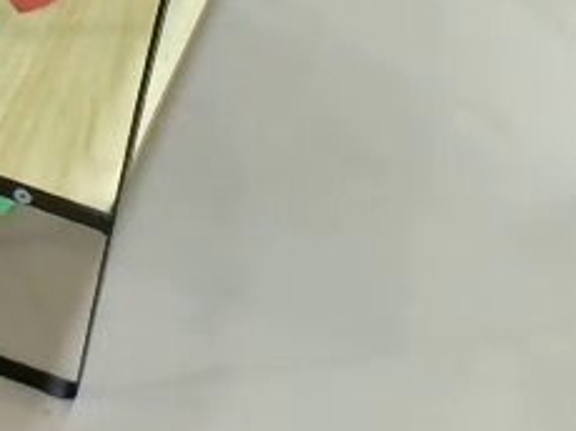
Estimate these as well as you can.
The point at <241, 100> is 0.0 cm above the work surface.
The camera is 44.2 cm above the work surface.
